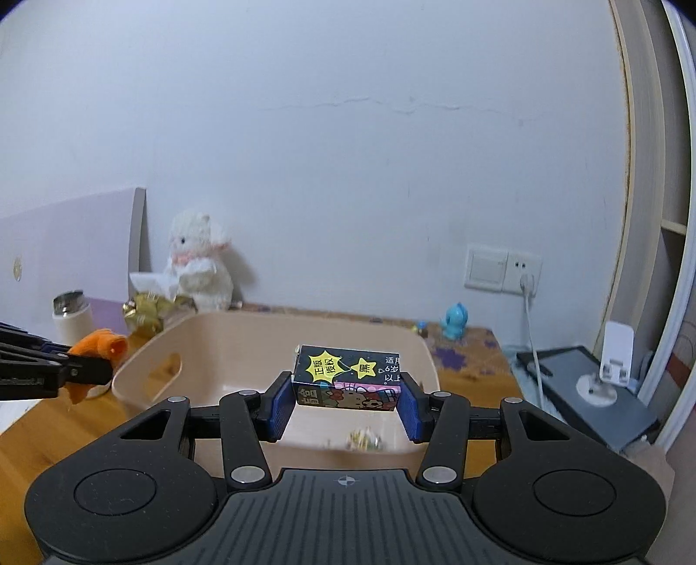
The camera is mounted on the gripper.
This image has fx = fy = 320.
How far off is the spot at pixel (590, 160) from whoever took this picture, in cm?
51.3
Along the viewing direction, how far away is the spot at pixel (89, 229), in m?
0.679
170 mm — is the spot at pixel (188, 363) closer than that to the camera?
no
